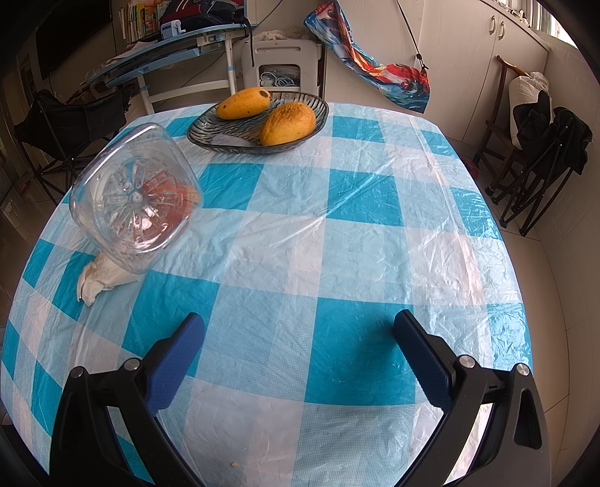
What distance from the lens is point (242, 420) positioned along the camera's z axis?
0.083 metres

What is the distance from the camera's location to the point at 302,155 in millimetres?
192

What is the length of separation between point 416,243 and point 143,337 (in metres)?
0.178

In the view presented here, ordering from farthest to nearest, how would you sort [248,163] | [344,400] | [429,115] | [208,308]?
[429,115] > [248,163] > [208,308] > [344,400]

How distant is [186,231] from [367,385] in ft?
0.477

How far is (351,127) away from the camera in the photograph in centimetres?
22.3

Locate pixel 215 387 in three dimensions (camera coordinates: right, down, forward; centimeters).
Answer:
(-4.1, 6.6, 9.2)

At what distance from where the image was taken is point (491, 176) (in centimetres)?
90.0

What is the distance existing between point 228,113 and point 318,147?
0.116 m

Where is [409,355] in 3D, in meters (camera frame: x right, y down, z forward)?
(0.049, 0.047, 0.088)

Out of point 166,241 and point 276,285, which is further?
point 276,285

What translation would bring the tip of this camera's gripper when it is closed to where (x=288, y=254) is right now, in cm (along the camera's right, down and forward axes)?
(-0.8, -3.5, 0.6)

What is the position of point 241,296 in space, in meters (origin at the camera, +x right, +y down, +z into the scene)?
(-0.032, 0.024, 0.120)

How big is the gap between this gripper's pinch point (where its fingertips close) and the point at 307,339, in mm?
23

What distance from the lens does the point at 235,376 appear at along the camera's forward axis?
96mm

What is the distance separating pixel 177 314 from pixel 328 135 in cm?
20.7

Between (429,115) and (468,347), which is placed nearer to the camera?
(468,347)

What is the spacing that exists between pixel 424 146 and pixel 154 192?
9.90 inches

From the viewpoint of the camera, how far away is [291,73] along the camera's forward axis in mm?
834

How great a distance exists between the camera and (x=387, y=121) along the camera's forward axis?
23.5 cm

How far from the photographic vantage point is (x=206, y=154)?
19.8cm

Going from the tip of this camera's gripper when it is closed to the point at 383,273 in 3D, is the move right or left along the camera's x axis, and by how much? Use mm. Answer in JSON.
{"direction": "right", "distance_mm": 47}

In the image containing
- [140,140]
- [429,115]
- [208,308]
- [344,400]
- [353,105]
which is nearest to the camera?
[140,140]

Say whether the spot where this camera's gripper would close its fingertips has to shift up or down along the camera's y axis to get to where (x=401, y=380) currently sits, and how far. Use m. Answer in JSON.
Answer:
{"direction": "down", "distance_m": 0.027}

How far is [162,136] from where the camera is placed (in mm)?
77
